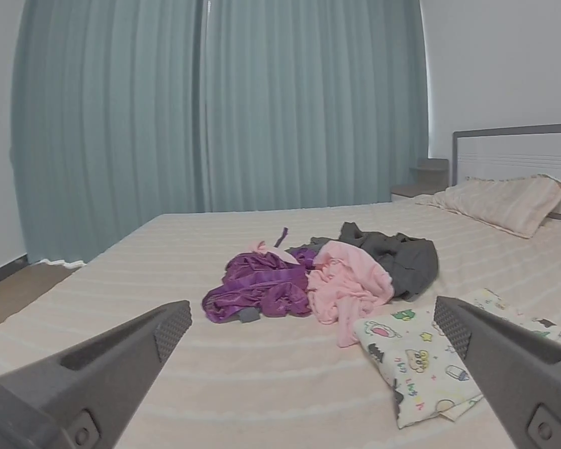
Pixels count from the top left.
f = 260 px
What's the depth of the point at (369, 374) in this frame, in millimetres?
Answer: 375 mm
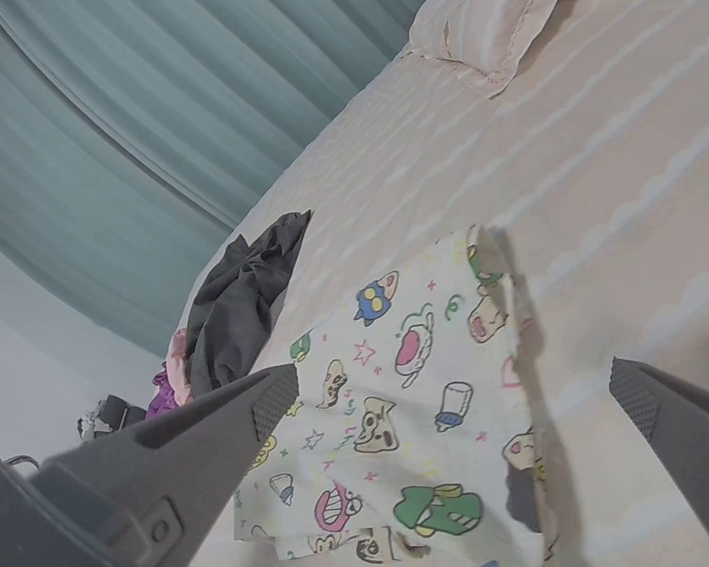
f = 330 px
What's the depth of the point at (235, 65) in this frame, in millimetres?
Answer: 1317 mm
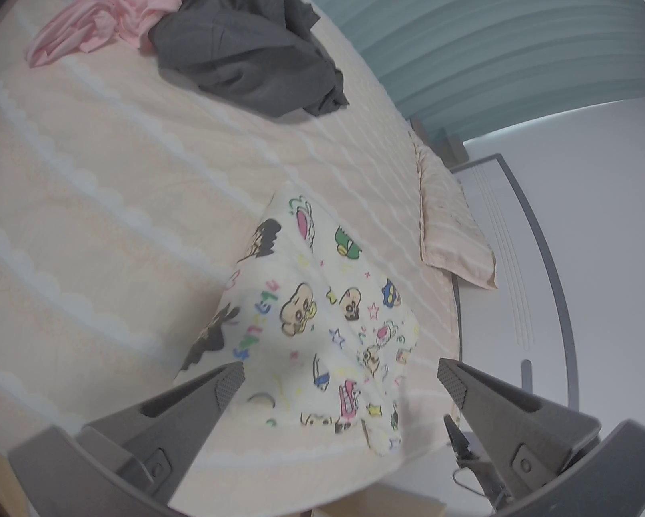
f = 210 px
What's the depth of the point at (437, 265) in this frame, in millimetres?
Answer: 618 mm
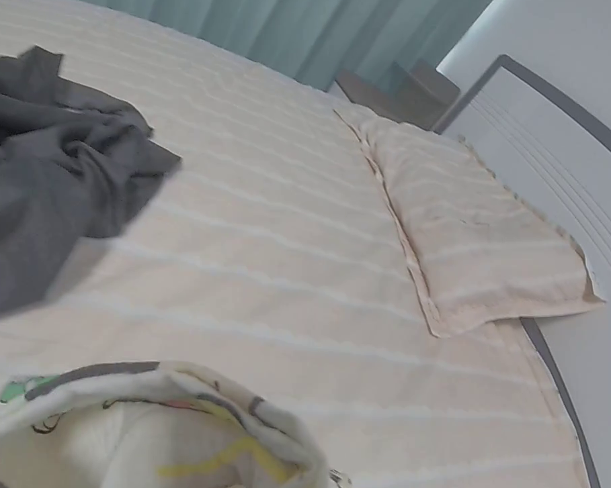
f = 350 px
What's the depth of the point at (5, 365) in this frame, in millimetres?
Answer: 198 mm
